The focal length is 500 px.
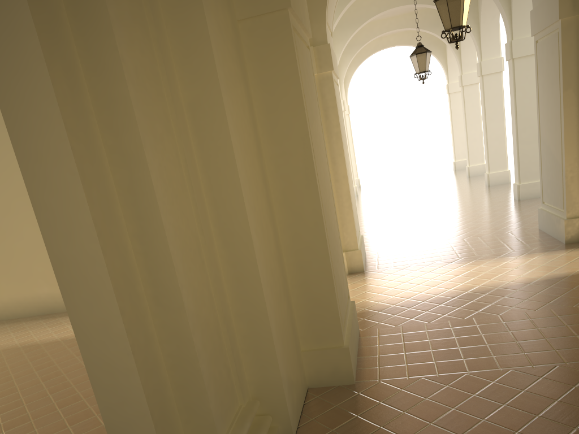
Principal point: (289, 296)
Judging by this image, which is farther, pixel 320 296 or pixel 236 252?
pixel 320 296

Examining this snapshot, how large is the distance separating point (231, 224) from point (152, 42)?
1347 millimetres

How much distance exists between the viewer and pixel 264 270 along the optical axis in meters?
4.11

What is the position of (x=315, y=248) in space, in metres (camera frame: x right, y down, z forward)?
(0.25, -0.47, 4.84)

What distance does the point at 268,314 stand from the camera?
4.07m

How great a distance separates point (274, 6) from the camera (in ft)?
13.8

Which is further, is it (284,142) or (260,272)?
(284,142)

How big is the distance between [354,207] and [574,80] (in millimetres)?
4138

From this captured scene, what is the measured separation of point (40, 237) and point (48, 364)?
12.6 feet

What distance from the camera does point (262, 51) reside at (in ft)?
14.3

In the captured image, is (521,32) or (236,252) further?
(521,32)

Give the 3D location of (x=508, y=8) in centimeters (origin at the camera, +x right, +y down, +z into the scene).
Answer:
(538, -707, 1216)

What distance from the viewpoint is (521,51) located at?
12331mm

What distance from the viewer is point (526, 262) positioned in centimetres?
805

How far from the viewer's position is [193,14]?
345 centimetres

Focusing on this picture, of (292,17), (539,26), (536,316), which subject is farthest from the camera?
(539,26)

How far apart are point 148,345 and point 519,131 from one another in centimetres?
1275

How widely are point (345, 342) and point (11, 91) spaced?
11.9ft

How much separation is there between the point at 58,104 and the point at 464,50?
2017cm

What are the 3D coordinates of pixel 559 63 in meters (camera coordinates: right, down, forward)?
(4.36, -3.77, 8.00)

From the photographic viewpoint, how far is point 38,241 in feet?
34.0

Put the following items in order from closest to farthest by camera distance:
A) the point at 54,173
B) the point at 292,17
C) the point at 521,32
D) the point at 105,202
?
the point at 54,173
the point at 105,202
the point at 292,17
the point at 521,32

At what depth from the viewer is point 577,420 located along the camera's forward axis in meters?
3.90
